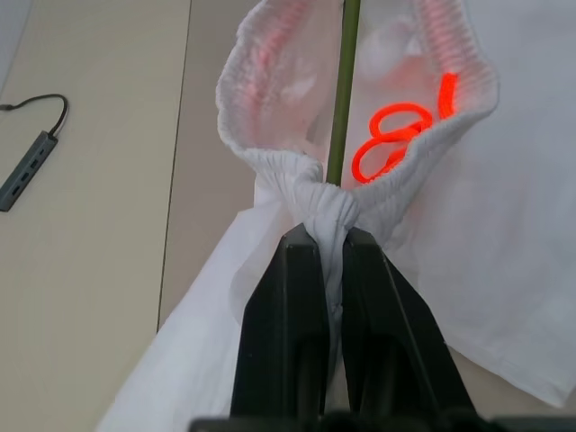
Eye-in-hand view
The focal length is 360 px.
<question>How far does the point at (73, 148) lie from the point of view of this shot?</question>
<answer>Estimated at 16.9 inches.</answer>
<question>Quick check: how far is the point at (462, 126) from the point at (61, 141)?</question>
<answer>19.0 inches or so.</answer>
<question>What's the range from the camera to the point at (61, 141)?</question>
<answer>The camera is 17.5 inches from the point at (61, 141).</answer>
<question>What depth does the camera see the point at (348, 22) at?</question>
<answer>Approximately 4.7 inches.</answer>
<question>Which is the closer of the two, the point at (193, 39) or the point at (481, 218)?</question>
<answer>The point at (481, 218) is in front.</answer>
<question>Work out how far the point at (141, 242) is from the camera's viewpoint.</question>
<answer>12.4 inches.</answer>
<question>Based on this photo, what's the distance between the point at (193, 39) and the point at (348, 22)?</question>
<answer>Roughly 12.8 inches in a straight line.</answer>
